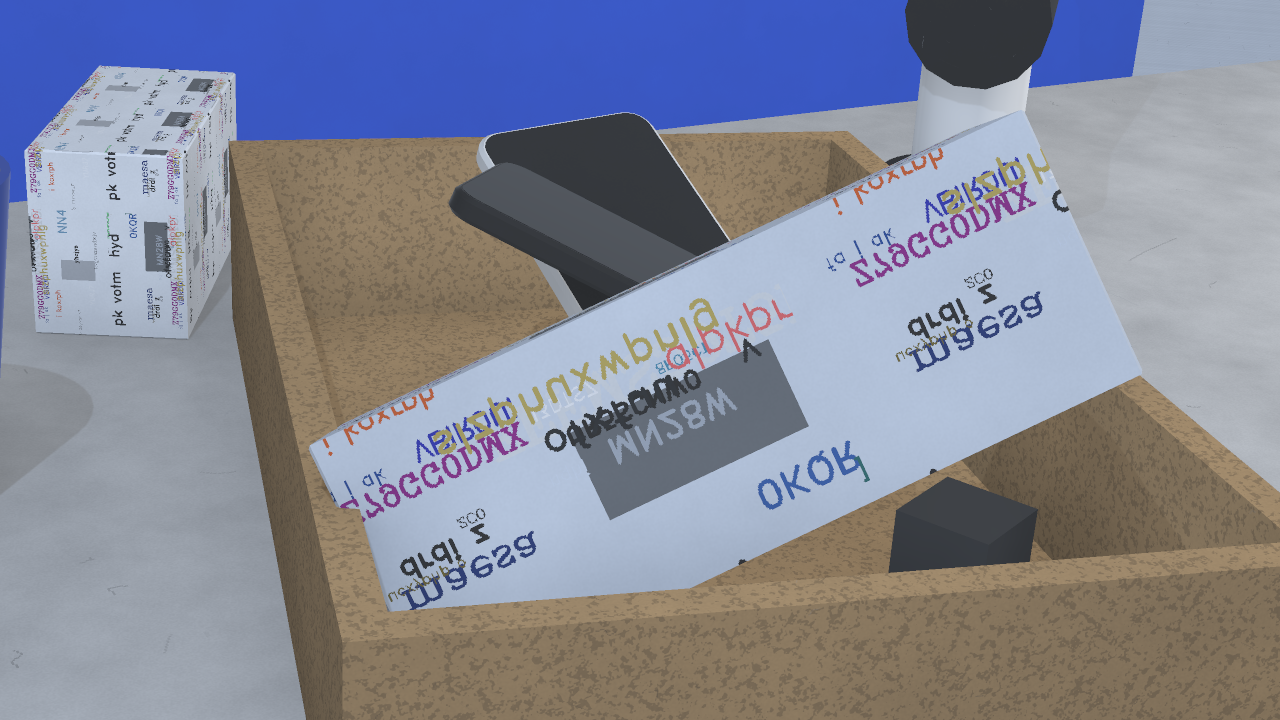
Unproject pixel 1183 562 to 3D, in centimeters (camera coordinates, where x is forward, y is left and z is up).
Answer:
(49.6, -13.7, -5.1)

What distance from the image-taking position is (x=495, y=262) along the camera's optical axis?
0.809m

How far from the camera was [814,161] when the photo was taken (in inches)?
32.58

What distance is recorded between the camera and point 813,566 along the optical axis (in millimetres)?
631

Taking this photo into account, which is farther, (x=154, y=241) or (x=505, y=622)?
(x=154, y=241)

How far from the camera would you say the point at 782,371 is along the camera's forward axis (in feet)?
1.631

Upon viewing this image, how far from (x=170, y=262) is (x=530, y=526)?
0.319 metres

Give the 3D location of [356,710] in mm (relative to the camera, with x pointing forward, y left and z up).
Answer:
(444, 64, -79)

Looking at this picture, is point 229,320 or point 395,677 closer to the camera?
point 395,677

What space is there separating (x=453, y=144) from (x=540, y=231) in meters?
0.180

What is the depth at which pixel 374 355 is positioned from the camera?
30.19 inches

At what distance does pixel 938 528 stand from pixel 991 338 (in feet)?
0.362

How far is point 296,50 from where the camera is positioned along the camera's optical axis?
1134 mm

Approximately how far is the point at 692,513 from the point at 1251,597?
14.4 centimetres

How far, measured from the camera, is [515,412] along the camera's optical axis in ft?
1.625

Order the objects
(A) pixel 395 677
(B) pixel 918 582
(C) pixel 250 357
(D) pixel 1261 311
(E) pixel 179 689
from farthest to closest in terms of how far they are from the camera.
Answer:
1. (D) pixel 1261 311
2. (C) pixel 250 357
3. (E) pixel 179 689
4. (B) pixel 918 582
5. (A) pixel 395 677

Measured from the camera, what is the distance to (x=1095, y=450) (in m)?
0.613
